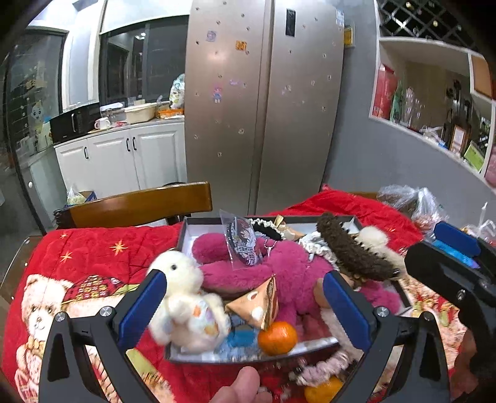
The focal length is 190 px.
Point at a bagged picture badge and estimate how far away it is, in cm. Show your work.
Location: (243, 242)
Edges: (234, 215), (249, 265)
Size in pixels = sqrt((249 - 234)^2 + (265 - 215)^2) = 52 px
Actual size ≈ 5.8 cm
Distance = focal length * actual size / size in pixels = 190 * 5.8 / 52 = 21.2 cm
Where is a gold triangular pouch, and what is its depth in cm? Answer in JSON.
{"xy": [259, 302], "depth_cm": 16.5}
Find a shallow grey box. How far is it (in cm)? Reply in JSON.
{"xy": [185, 231], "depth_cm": 28.7}
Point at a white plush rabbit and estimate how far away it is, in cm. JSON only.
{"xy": [183, 279], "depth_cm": 15.8}
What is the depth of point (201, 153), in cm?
102.1
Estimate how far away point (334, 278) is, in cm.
9.6
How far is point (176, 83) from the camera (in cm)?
116.9
